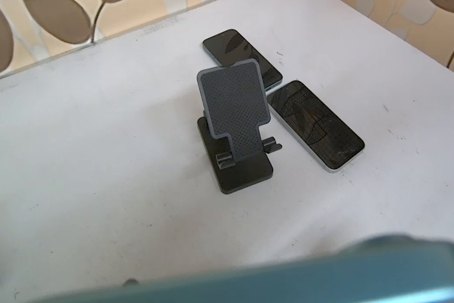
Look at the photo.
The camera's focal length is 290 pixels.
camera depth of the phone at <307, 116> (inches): 16.4
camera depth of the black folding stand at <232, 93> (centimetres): 30.4
